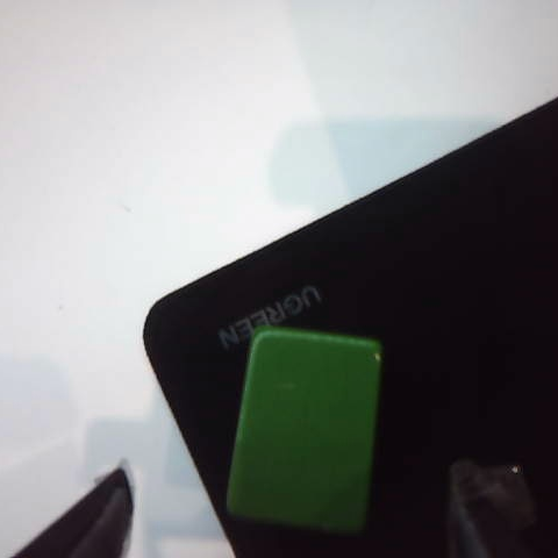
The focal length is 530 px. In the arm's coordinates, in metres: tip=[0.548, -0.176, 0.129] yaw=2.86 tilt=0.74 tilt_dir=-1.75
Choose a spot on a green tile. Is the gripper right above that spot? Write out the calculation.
Green tile: pixel (301, 464)
Spot straight below the gripper: (310, 471)
Gap right in the image: about -0.002 m
Gap up in the image: about 0.002 m
Image right, in the arm's axes = (cos(yaw), sin(yaw)) = (cos(2.86), sin(2.86)) = (-0.961, 0.278)
Image up, in the arm's axes = (-sin(yaw), cos(yaw)) = (-0.278, -0.961)
Move = gap right * image right + gap up * image up = -0.002 * (-0.961, 0.278) + 0.002 * (-0.278, -0.961) = (0.001, -0.002) m
Target = tip + move = (0.548, -0.176) + (0.001, -0.002) = (0.549, -0.178) m
Length of the move = sqrt(0.001^2 + (-0.002)^2) = 0.002 m
Lined up (within 0.02 m)? 0.002 < 0.02, so yes
